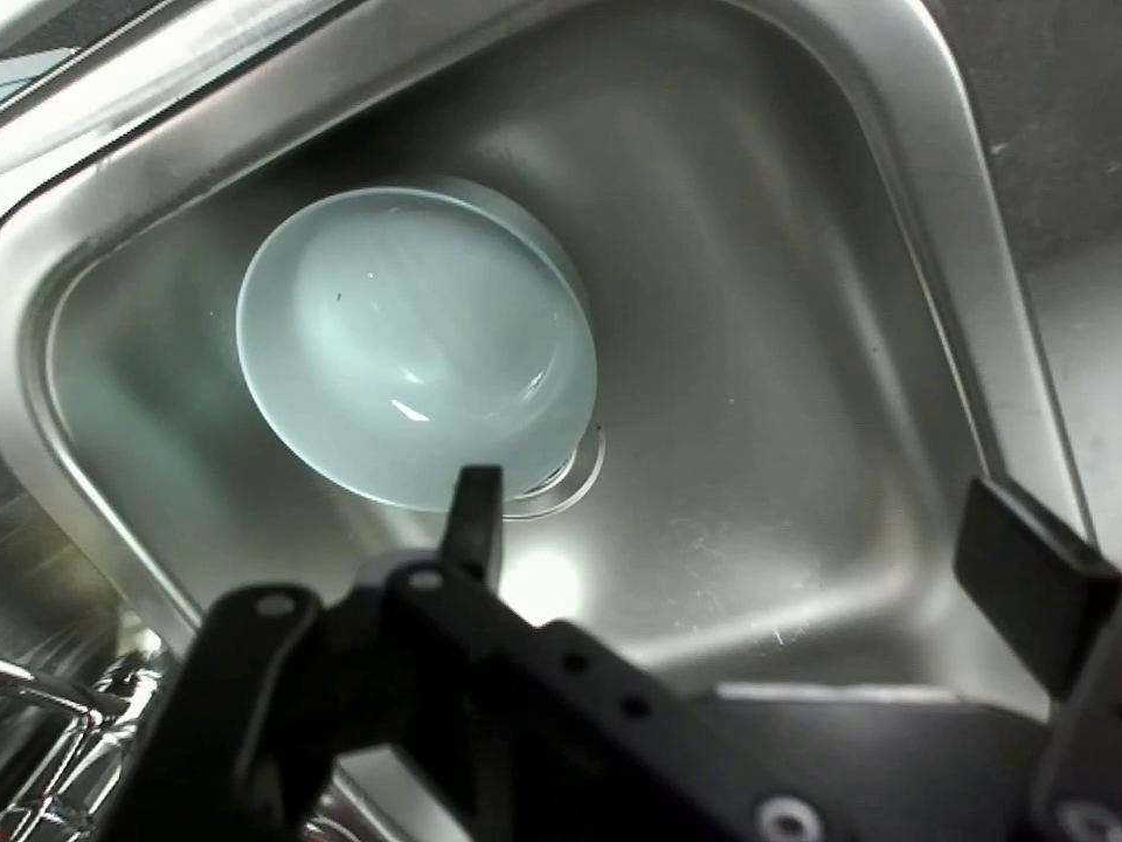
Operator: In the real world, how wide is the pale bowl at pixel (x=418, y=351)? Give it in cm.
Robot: 18.1 cm
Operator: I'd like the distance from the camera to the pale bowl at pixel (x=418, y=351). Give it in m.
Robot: 0.477 m
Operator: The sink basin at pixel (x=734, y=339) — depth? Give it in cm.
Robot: 45.9 cm
